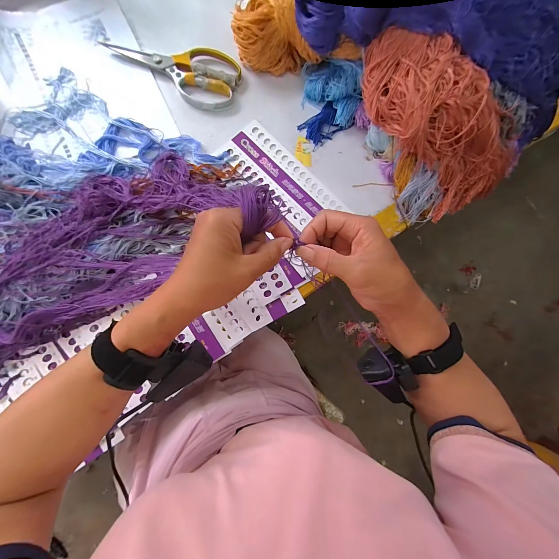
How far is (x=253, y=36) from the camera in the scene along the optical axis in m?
0.37

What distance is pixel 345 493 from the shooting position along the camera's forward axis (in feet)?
0.59

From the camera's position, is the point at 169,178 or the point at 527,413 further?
the point at 527,413

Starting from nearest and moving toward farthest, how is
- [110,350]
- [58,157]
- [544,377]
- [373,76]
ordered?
[110,350]
[373,76]
[58,157]
[544,377]

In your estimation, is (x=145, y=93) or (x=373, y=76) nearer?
(x=373, y=76)

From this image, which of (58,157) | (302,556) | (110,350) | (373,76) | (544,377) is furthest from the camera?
(544,377)

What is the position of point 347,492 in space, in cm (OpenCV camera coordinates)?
(5.0, 15.6, 17.9)

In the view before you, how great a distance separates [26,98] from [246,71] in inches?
13.44

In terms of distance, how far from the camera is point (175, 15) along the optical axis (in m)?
0.41

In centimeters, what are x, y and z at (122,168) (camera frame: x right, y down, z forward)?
(-23.7, -16.7, 37.0)

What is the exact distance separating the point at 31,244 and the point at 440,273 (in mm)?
1300

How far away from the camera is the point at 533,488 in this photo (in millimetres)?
189

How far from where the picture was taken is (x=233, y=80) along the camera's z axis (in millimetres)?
396

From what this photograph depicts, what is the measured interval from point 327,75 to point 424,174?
8.59 inches

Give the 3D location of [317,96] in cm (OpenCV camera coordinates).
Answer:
(6.2, -29.8, 39.9)

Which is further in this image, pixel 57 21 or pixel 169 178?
pixel 57 21

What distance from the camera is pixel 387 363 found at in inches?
10.05

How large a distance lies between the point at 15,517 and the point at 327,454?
0.24 metres

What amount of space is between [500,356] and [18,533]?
60.28 inches

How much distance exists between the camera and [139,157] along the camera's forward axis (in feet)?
1.24

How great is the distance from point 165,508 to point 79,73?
0.59 m

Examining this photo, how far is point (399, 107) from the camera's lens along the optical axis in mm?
322

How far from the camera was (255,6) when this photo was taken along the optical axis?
359mm
